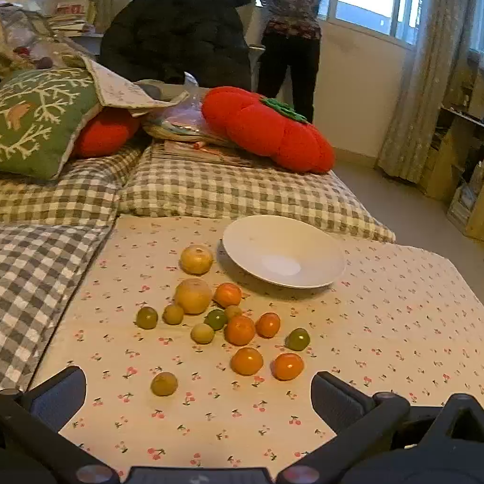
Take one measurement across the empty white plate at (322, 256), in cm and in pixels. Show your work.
True size: about 21.2 cm
Edge pixels: (223, 234), (343, 270)
Size in pixels = sqrt((343 - 223)^2 + (270 - 234)^2) = 125 px
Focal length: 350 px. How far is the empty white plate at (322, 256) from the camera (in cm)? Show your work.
Depth = focal length * true size / size in pixels = 350 * 21.2 / 125 = 59.4 cm
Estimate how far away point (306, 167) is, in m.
0.782
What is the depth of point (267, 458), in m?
0.331
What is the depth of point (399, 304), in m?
0.557
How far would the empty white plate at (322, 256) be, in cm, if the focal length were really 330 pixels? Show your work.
Depth = focal length * true size / size in pixels = 330 * 21.2 / 125 = 56.0 cm
